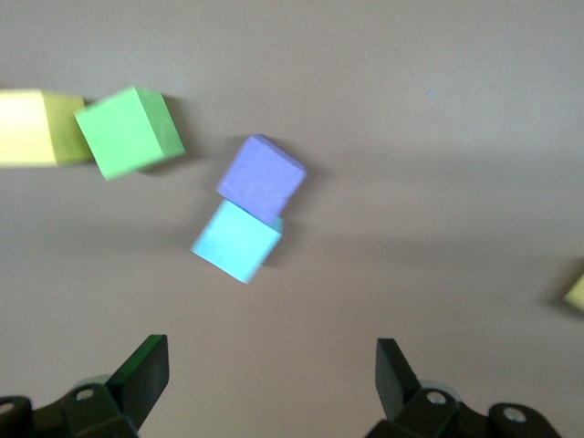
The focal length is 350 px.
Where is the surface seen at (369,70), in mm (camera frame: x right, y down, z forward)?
(73, -149, 345)

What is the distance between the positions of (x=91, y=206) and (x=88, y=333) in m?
0.158

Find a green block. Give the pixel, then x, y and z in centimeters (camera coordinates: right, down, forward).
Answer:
[129,130], at (-14.2, -7.9, 30.2)

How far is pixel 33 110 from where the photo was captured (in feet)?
0.979

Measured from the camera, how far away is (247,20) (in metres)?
0.333

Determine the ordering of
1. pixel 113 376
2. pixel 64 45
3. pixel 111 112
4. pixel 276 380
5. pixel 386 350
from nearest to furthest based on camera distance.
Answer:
pixel 113 376 < pixel 386 350 < pixel 111 112 < pixel 64 45 < pixel 276 380

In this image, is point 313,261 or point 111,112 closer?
point 111,112

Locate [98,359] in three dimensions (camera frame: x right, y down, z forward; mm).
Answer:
(-242, 167, 430)

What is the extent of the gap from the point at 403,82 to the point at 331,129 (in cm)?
8.4

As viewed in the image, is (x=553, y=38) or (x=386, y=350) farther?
(x=553, y=38)

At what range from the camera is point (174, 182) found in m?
0.374

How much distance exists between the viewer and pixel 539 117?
35.8 cm

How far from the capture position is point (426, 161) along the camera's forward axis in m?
0.369

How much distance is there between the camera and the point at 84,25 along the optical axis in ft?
1.093

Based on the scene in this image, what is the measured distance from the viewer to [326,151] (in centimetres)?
36.6

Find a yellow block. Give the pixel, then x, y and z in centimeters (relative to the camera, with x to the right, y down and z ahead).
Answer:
(31, 127), at (-22.7, -8.2, 30.2)

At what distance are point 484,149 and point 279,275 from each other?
0.842 ft

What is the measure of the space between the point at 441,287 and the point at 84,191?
410 millimetres

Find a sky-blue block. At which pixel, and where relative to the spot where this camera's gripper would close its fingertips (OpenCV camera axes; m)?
(234, 240), offset (-0.046, -0.046, 0.166)

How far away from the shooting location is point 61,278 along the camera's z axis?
402 millimetres

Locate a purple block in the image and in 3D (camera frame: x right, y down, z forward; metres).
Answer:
(262, 175), at (-0.029, -0.042, 0.315)
